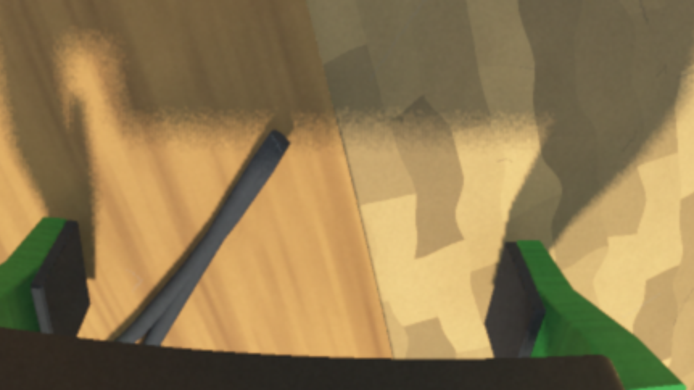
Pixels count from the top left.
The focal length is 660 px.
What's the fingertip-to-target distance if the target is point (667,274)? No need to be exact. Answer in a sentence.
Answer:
Point (667,274) is 3 inches away.
